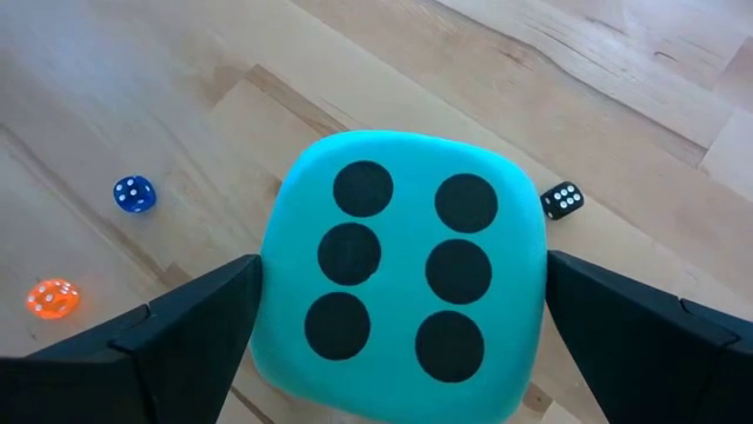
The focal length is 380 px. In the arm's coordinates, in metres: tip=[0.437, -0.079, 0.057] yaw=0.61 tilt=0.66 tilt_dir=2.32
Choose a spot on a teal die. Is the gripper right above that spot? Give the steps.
Teal die: pixel (400, 277)
Where the gripper would land: (411, 275)
Offset right in the image ≈ -0.003 m
Offset up in the image ≈ -0.002 m
Image right, in the arm's axes = (cos(yaw), sin(yaw)) = (cos(0.61), sin(0.61)) = (0.820, 0.573)
Image up, in the arm's axes = (-sin(yaw), cos(yaw)) = (-0.573, 0.820)
Move = offset right · image right + offset up · image up = -0.003 · (0.820, 0.573) + (-0.002) · (-0.573, 0.820) = (-0.001, -0.003) m
Goal = tip + move = (0.437, -0.079) + (-0.001, -0.003) = (0.436, -0.082) m
Length of the move = √((-0.001)² + (-0.003)²) = 0.003 m
Lined up (within 0.02 m)? 0.003 < 0.02, so yes
